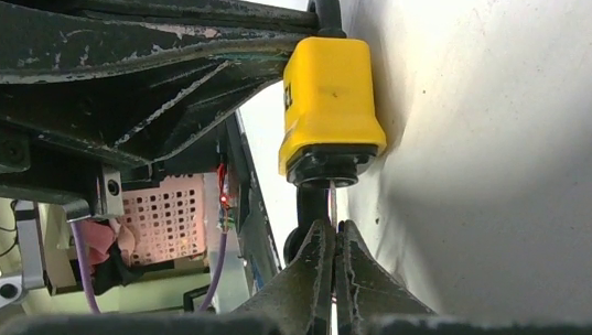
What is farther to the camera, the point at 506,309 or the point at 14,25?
the point at 14,25

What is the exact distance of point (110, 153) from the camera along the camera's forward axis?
0.540ft

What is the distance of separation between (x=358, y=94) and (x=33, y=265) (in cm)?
84.5

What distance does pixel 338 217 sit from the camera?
0.19m

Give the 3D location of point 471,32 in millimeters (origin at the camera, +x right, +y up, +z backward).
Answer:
(39, 30, -103)

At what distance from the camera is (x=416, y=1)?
0.410ft

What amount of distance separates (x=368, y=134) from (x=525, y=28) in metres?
0.06

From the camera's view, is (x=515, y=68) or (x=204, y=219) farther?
(x=204, y=219)

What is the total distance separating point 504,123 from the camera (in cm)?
9.4

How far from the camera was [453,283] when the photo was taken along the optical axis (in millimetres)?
116

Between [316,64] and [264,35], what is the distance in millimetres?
22

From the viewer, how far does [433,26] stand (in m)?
0.12

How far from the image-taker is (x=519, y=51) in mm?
88

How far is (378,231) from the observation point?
0.16m

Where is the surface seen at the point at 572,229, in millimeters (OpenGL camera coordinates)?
(48, -11, -79)

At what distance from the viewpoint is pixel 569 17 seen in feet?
0.25

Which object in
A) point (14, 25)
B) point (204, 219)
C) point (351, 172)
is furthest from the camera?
point (204, 219)

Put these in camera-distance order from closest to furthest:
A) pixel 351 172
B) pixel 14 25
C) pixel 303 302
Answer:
pixel 303 302, pixel 14 25, pixel 351 172

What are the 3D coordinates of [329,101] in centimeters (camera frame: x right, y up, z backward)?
(1.0, 1.9, -13.6)

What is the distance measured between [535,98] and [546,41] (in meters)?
0.01

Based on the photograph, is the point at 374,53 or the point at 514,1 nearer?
the point at 514,1

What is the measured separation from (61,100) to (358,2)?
3.87 inches

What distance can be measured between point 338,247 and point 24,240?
84.8 centimetres
